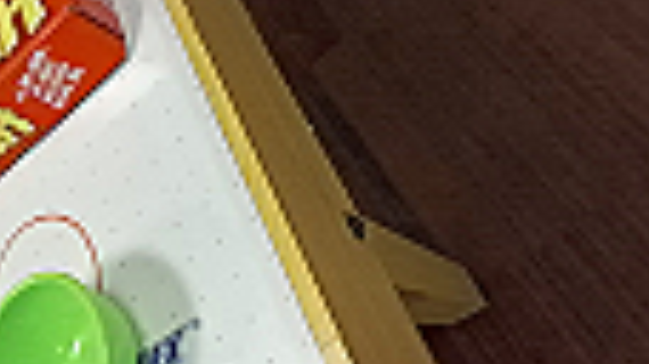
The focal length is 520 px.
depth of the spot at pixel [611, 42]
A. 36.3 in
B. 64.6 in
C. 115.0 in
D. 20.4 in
A
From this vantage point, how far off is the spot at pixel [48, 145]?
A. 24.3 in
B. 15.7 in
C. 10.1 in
B
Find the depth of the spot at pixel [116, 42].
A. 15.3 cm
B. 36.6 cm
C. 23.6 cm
B
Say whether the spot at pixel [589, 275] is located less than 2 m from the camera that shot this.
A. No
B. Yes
B
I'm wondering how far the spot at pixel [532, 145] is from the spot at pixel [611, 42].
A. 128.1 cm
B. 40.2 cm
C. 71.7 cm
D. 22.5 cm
D
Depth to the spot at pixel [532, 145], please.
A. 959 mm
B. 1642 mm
A
